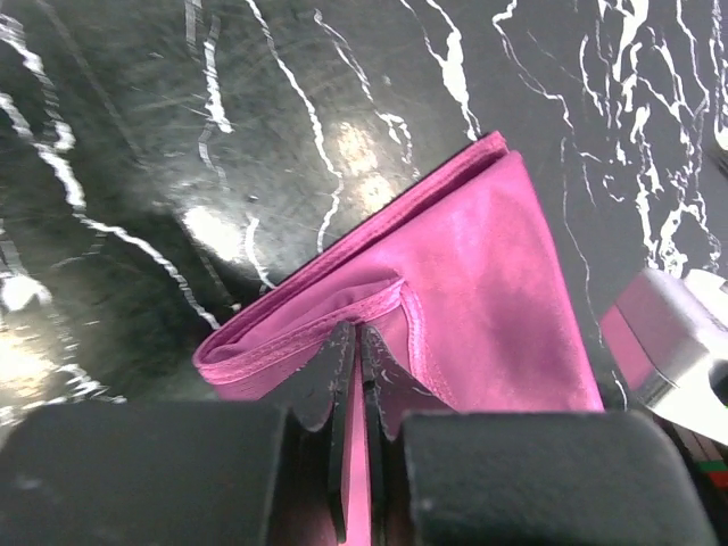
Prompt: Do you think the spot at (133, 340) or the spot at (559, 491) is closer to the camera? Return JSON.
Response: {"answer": "spot at (559, 491)"}

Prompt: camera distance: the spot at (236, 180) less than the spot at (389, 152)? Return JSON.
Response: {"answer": true}

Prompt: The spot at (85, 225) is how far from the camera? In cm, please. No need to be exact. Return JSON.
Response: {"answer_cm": 13}

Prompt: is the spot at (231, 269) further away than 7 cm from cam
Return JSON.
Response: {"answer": true}

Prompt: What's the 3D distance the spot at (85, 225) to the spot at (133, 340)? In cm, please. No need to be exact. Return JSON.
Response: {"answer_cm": 4}

